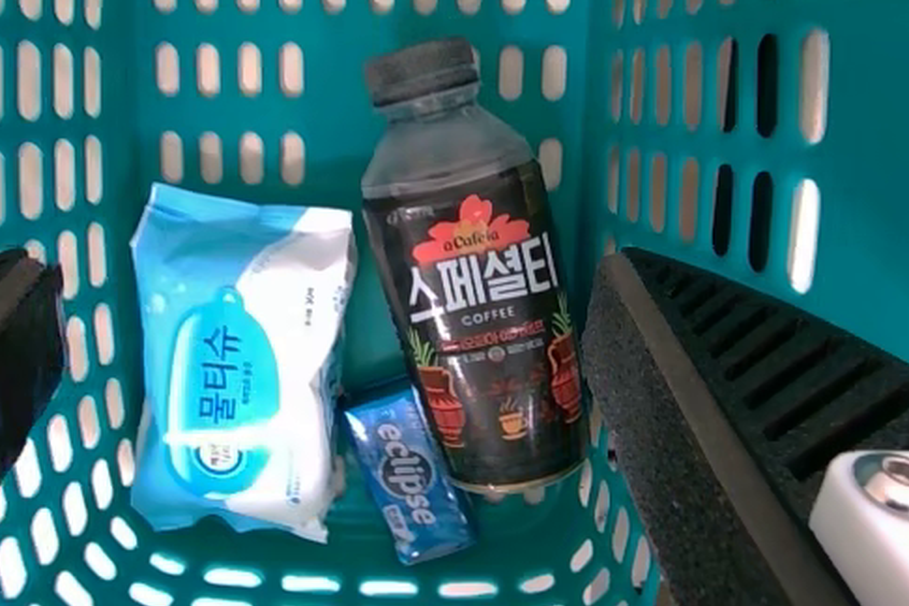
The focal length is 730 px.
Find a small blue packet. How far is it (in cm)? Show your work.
Pixel: (423, 507)
Edges: (375, 399), (444, 555)
Span in pixels = √((444 − 375)² + (555 − 399)²) = 171 px
Actual span ≈ 7.6 cm
Depth = focal length × actual span / span in pixels = 730 × 7.6 / 171 = 32.4 cm
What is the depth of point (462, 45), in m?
0.26
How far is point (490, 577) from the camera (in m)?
0.31
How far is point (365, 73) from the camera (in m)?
0.27
